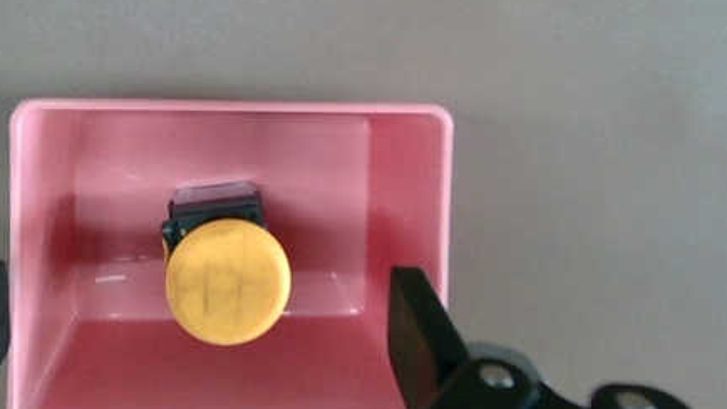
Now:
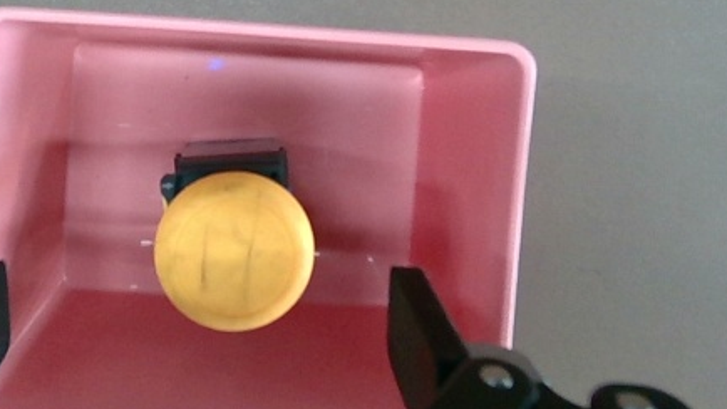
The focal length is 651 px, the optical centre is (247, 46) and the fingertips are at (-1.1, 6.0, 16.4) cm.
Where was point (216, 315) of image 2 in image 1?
[217, 334]
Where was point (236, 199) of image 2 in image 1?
[228, 241]
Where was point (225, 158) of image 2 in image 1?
[212, 204]
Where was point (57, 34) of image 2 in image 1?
[67, 110]
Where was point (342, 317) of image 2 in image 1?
[312, 326]
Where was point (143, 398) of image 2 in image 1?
[158, 405]
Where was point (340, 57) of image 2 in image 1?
[300, 115]
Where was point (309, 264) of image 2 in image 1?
[287, 287]
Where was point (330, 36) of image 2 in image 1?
[291, 106]
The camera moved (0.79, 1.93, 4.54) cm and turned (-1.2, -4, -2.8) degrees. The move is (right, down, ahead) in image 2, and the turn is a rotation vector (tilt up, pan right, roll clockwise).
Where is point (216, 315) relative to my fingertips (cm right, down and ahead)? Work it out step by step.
Same point in image 1: (217, 334)
Lens distortion: small
With the camera's turn undone = (217, 334) rotated by (1.2, 4, 2.8) degrees = (249, 317)
Disparity in x = 249 - 216 = 33 px
Pixels from centre = 249 - 247 = 2 px
Depth = (focal length * move right - pixels from centre * move ahead) / disparity = (651 * 0.79 - 2 * 4.54) / 33 = (514.29 - 9.08) / 33 = 505.21 / 33 = 15.3 cm
Right of the camera = (x - centre x) * depth / focal length = (216 - 247) * 15.3 / 651 = -0.7 cm
Down from the camera = (y - centre y) * depth / focal length = (315 - 46) * 15.3 / 651 = 6.3 cm
From the fingertips = (right, down, depth) - fingertips = (-0.7, 6.3, 15.3) - (-1.1, 6.0, 16.4) = (0.4, 0.3, -1.1) cm
Would the fingertips close on that exact spot? yes
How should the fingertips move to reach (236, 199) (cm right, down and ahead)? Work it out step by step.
Same point in image 1: (228, 241)
Lens distortion: small
With the camera's turn undone = (228, 241) rotated by (1.2, 4, 2.8) degrees = (264, 226)
Disparity in x = 264 - 236 = 28 px
Pixels from centre = 264 - 247 = 17 px
Depth = (focal length * move right - pixels from centre * move ahead) / disparity = (651 * 0.79 - 17 * 4.54) / 28 = (514.29 - 77.18) / 28 = 437.11 / 28 = 15.6 cm
Right of the camera = (x - centre x) * depth / focal length = (236 - 247) * 15.6 / 651 = -0.3 cm
Down from the camera = (y - centre y) * depth / focal length = (199 - 46) * 15.6 / 651 = 3.7 cm
From the fingertips = (right, down, depth) - fingertips = (-0.3, 3.7, 15.6) - (-1.1, 6.0, 16.4) = (0.8, -2.3, -0.8) cm
Would the fingertips close on that exact spot? no
